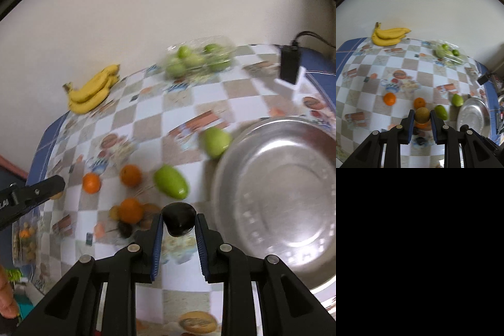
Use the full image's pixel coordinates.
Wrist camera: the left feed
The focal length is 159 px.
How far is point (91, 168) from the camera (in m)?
0.31
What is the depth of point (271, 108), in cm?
22.4
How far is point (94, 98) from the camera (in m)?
0.40
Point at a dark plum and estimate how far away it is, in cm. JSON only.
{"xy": [178, 218], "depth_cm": 12.1}
